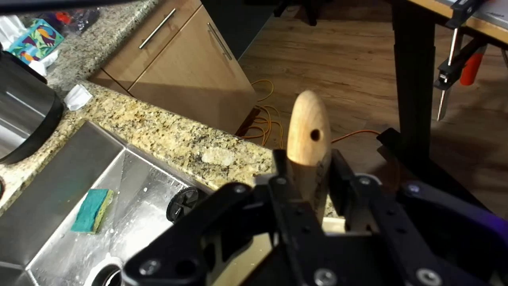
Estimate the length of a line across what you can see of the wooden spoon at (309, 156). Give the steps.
Physical span ≈ 2.3 cm
Endpoints: (286, 154), (330, 158)
Apparent span = √((330 − 286)² + (158 − 154)²) = 44 px
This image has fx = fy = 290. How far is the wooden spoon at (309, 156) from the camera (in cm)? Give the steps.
Distance = focal length × physical span ÷ apparent span = 290 × 2.3 ÷ 44 = 15.2 cm
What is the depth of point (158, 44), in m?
1.057
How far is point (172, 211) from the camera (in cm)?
61.8
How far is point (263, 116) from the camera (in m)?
1.653
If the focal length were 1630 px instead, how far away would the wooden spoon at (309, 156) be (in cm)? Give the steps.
Distance = focal length × physical span ÷ apparent span = 1630 × 2.3 ÷ 44 = 85.2 cm
